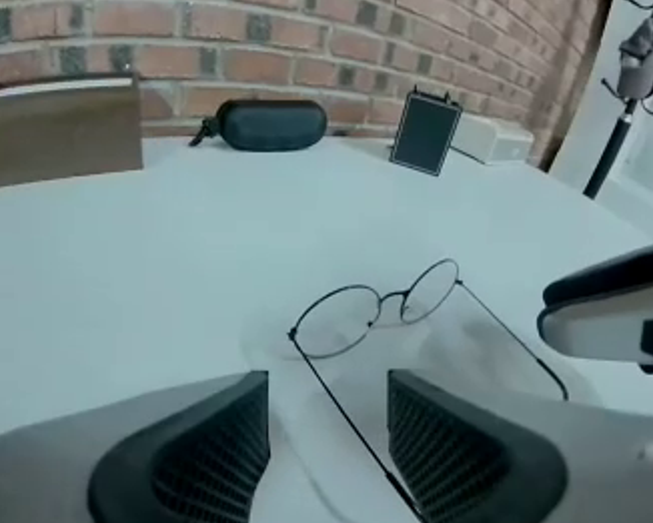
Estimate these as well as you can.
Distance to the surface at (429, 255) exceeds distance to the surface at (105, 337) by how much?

Approximately 5 inches.

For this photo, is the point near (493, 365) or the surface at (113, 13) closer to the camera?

The point near (493, 365).

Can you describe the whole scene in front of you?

A pair of thin-framed glasses lies unfolded on a white table, between and just beyond my gripper's two dark ribbed fingers. Along the back of the table are a brown boxy object, a dark rounded case, a small black framed board and a white box. A brick wall runs behind them, and part of another pale and black device shows at the right.

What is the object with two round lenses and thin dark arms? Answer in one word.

Glasses

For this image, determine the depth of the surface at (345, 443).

Approximately 6 inches.

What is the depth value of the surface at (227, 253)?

Approximately 9 inches.

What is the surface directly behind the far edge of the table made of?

Brick

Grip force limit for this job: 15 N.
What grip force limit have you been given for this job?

15 N

